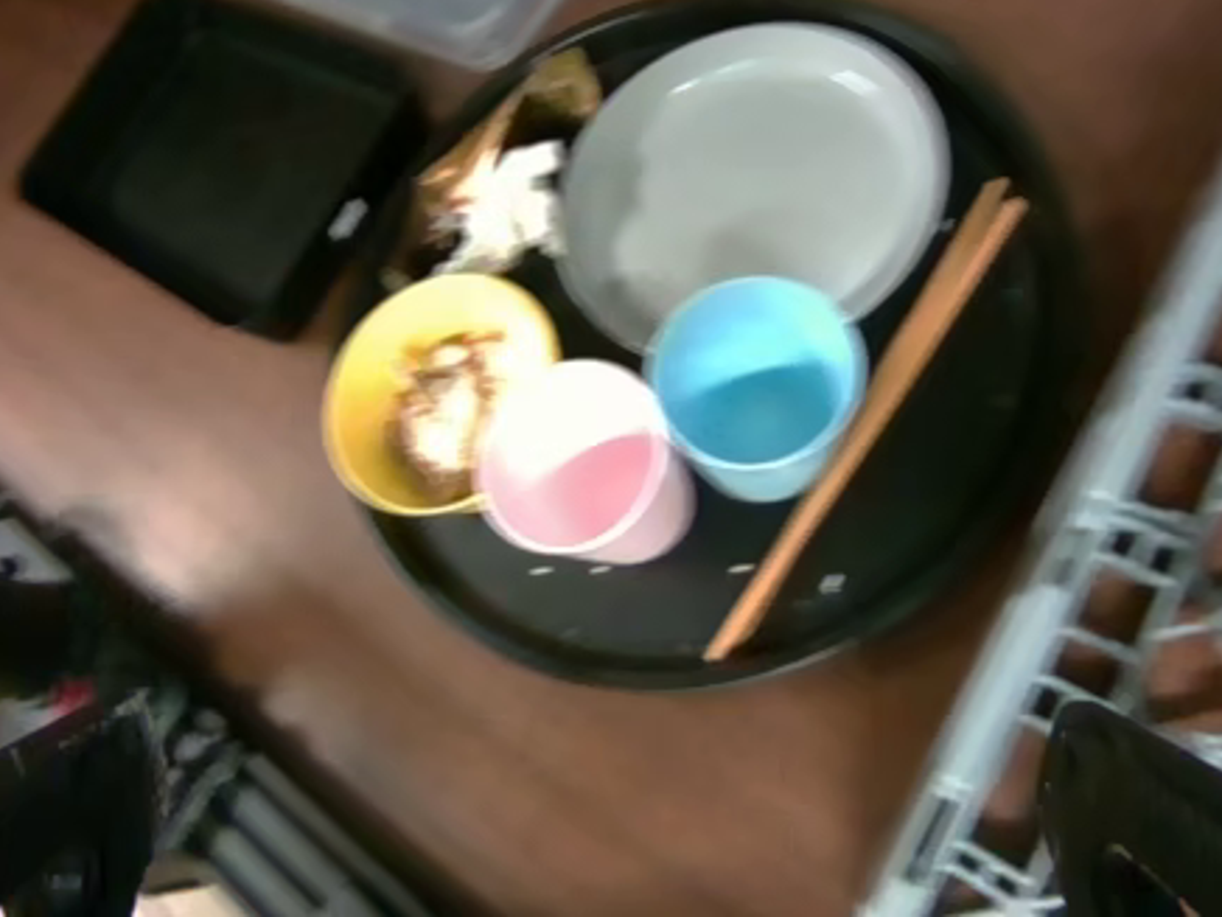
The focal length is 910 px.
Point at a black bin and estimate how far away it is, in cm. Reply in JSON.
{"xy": [220, 150], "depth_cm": 61.4}
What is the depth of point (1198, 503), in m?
0.340
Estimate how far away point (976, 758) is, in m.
0.262
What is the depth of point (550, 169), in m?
0.468
